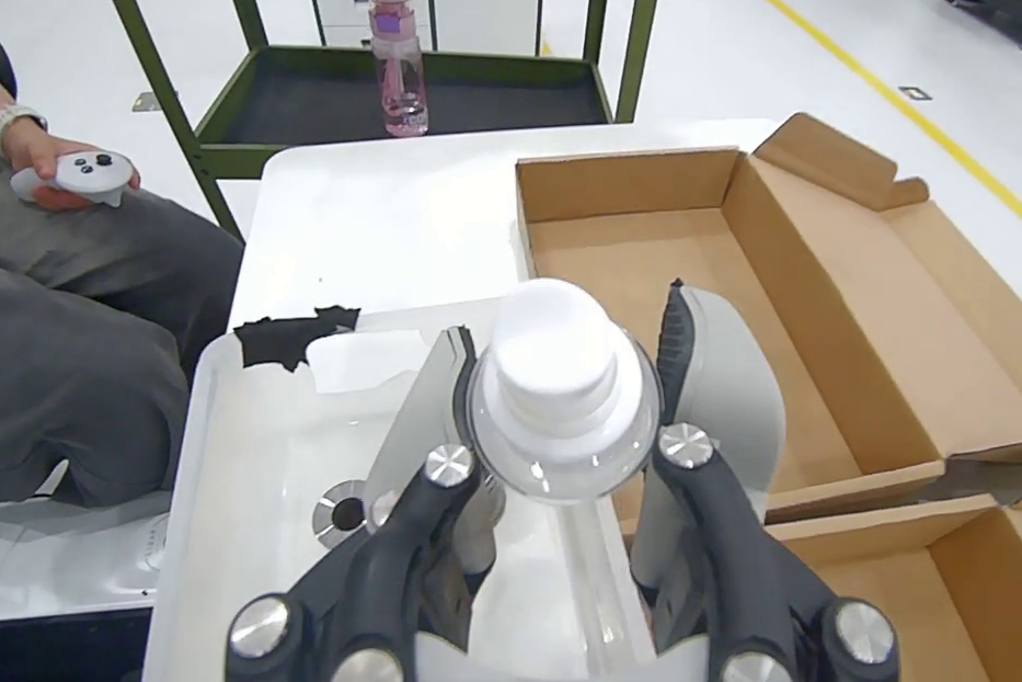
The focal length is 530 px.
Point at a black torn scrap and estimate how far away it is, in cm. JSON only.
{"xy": [291, 333], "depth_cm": 29.4}
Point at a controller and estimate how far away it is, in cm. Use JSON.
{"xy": [84, 175], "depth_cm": 52.2}
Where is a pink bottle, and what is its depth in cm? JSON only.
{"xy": [397, 65], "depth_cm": 81.7}
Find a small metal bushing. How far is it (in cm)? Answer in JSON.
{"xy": [344, 510], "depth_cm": 28.3}
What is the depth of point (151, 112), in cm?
160.4
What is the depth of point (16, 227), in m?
0.512
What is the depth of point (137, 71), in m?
1.746
